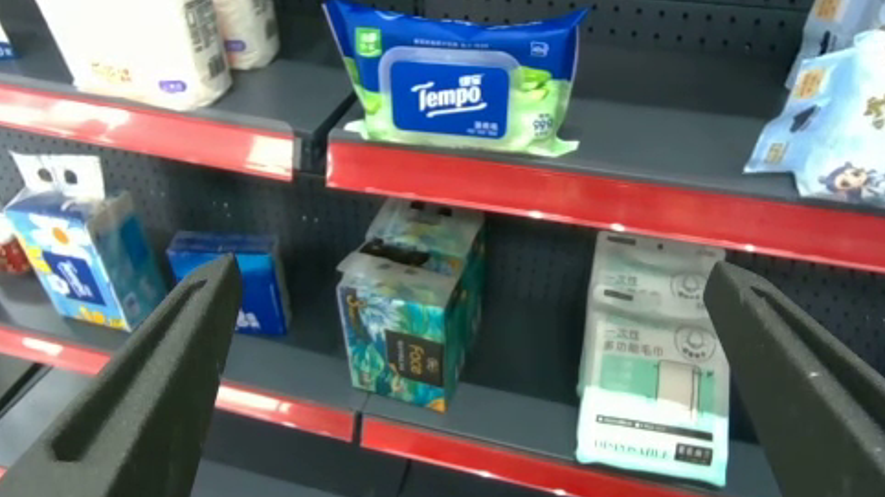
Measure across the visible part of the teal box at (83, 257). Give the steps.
True size ~ 15.1 cm
Endpoints: (40, 280), (139, 228)
Size in pixels = sqrt((139 - 40)**2 + (280 - 228)**2) = 112 px
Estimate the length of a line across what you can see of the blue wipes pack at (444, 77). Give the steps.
True size ~ 17.9 cm
Endpoints: (350, 73), (572, 83)
Size in pixels = sqrt((572 - 350)**2 + (83 - 73)**2) = 222 px
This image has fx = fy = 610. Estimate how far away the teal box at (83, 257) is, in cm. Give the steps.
Depth = focal length * true size / size in pixels = 610 * 15.1 / 112 = 82.2 cm
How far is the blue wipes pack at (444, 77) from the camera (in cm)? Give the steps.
Depth = focal length * true size / size in pixels = 610 * 17.9 / 222 = 49.2 cm
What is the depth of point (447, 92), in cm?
47.8
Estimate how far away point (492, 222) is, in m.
0.88
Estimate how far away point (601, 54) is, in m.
0.67
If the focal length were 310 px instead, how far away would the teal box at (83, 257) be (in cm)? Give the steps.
Depth = focal length * true size / size in pixels = 310 * 15.1 / 112 = 41.8 cm
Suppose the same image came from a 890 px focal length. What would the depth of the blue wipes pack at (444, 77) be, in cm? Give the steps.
Depth = focal length * true size / size in pixels = 890 * 17.9 / 222 = 71.8 cm
